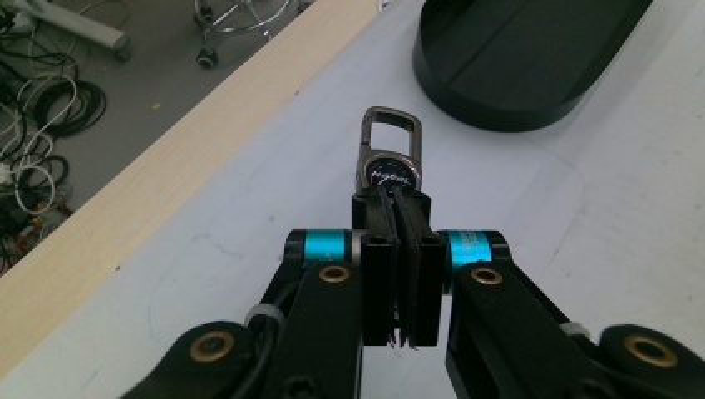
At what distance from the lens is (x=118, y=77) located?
1216mm

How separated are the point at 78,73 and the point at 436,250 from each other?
1567 millimetres

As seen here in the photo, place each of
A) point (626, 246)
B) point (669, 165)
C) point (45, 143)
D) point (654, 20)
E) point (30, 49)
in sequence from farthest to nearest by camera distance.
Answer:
point (30, 49)
point (45, 143)
point (654, 20)
point (669, 165)
point (626, 246)

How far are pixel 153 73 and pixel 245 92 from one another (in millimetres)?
1079

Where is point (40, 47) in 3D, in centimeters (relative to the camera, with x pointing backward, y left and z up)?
(-129.0, 112.3, 54.8)

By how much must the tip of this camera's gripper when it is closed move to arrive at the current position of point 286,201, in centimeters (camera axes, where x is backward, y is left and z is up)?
(-16.4, 6.0, 0.6)

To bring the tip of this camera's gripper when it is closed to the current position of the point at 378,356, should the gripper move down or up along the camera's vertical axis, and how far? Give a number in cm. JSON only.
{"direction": "down", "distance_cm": 9.3}

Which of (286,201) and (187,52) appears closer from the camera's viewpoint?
(286,201)

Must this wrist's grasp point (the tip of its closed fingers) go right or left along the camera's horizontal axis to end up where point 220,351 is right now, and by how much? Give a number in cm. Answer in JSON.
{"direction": "left", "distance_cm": 3.0}

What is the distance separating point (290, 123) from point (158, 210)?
132 millimetres

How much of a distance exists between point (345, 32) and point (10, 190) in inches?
46.64

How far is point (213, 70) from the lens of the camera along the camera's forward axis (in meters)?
1.198

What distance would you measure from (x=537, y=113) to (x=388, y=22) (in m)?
0.170

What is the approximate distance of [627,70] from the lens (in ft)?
1.014

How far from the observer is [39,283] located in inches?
11.12

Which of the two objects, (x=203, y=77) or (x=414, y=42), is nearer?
(x=414, y=42)

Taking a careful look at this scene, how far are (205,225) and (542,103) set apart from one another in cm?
28.9

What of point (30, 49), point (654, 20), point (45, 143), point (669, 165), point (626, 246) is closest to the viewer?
point (626, 246)

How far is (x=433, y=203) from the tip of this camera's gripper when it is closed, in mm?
164

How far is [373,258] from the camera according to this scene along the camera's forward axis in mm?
79

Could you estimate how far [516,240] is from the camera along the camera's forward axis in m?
0.254

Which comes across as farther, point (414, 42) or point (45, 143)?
point (45, 143)

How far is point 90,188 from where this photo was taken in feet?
3.442

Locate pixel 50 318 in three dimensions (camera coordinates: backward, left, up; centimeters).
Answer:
(-26.8, 22.6, -8.9)

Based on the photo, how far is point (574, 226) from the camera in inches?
10.08

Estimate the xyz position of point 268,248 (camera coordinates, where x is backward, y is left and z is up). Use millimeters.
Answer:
(-263, 61, -36)

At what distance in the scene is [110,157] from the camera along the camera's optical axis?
108.9 centimetres
